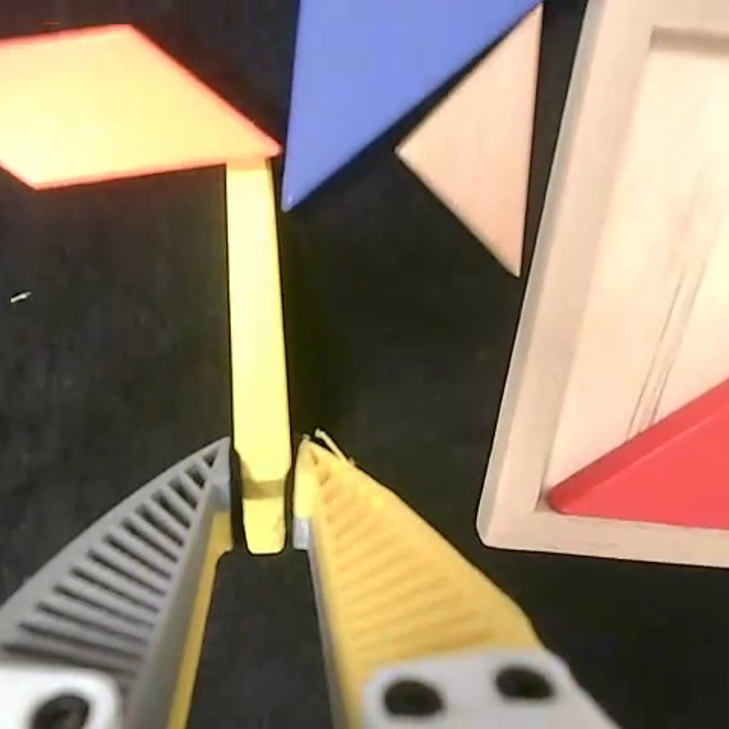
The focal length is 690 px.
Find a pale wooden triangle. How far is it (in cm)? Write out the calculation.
Position in the image: (485, 145)
Endpoints: (412, 131), (530, 141)
Size in pixels = √((530 − 412)² + (141 − 131)²) = 118 px
True size ≈ 2.2 cm
Depth = focal length × true size / size in pixels = 690 × 2.2 / 118 = 12.9 cm
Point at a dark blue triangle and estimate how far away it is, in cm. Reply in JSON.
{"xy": [386, 69], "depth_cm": 12.2}
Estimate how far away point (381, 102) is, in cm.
12.4
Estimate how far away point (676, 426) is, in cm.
14.9
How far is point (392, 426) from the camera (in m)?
0.155
